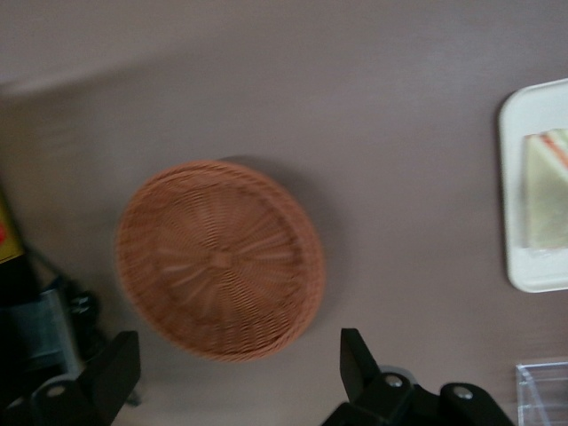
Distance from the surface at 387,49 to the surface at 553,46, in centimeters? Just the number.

18.2

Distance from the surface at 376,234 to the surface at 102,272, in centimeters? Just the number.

43.9

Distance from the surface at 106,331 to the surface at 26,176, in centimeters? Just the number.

28.4

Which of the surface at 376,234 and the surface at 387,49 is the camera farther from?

surface at 376,234

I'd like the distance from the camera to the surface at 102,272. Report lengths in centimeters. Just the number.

56.0

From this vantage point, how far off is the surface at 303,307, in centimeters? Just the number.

46.5

